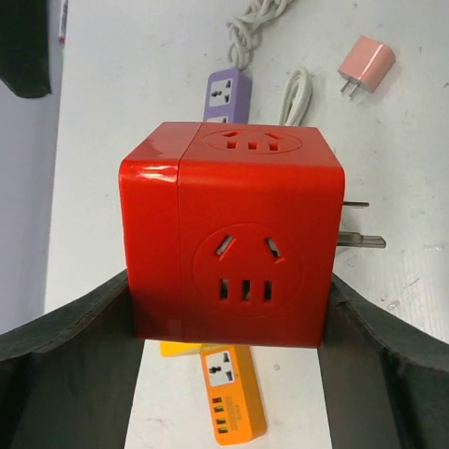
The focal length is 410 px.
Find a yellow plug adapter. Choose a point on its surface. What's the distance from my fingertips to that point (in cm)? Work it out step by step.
Where the fingertips would meet: at (231, 275), depth ~ 14.9 cm
Yellow plug adapter: at (226, 360), depth ~ 44.6 cm
Ahead = object depth - fingertip depth = 44.6 - 14.9 = 29.7 cm
Right of the fingertips ~ -1.6 cm
Down from the fingertips ~ 12.8 cm
Total distance = sqrt(ahead**2 + right**2 + down**2) = sqrt(29.7**2 + (-1.6)**2 + 12.8**2) = 32.4 cm
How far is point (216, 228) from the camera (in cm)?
10.7
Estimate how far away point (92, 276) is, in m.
0.647
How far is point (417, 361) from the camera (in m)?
0.064
